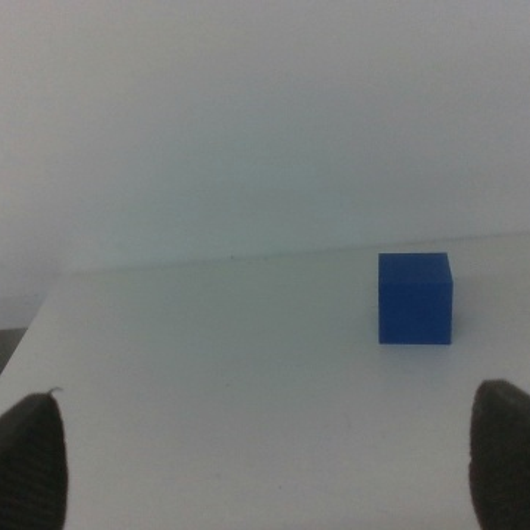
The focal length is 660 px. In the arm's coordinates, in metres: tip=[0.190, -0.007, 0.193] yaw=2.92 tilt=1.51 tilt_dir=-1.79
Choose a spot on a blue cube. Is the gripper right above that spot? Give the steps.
Blue cube: at (415, 298)
Where the gripper would land: below the image
Gap right in the image ≈ 0.104 m
Gap up in the image ≈ 0.319 m
Image right, in the arm's axes = (cos(yaw), sin(yaw)) = (cos(2.92), sin(2.92)) = (-0.976, 0.220)
Image up, in the arm's axes = (-sin(yaw), cos(yaw)) = (-0.220, -0.976)
Move = gap right × image right + gap up × image up = 0.104 × (-0.976, 0.220) + 0.319 × (-0.220, -0.976) = (-0.172, -0.288) m
Goal = tip + move = (0.190, -0.007) + (-0.172, -0.288) = (0.018, -0.295) m
Length of the move = √((-0.172)² + (-0.288)²) = 0.335 m
Lined up (within 0.02 m)? 0.335 ≥ 0.02, so no
